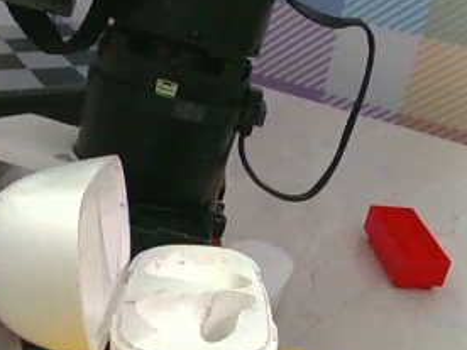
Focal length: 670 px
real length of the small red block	2.6 inches.
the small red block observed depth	15.7 inches.
